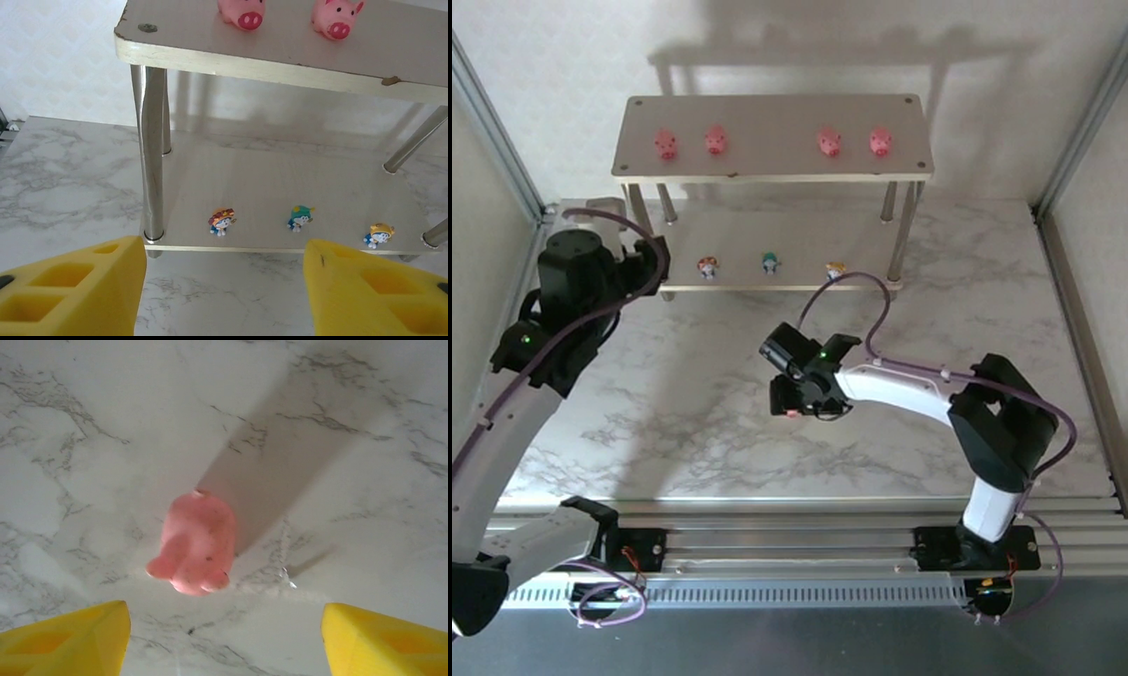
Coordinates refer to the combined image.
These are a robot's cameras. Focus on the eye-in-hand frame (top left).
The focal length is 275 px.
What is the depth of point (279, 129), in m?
0.631
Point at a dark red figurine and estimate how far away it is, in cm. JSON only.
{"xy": [222, 221], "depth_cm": 37.4}
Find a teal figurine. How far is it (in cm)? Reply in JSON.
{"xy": [301, 218], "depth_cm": 40.4}
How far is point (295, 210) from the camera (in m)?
0.408
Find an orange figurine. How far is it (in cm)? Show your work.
Location: (379, 235)
Opposite edges: (370, 230), (388, 241)
Size in the image = √((388 - 370)² + (241 - 230)²) = 21 px
Actual size ≈ 3.0 cm
Distance from the camera = focal length · actual size / size in the image = 275 · 3.0 / 21 = 39.3 cm
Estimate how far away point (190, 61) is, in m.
0.172
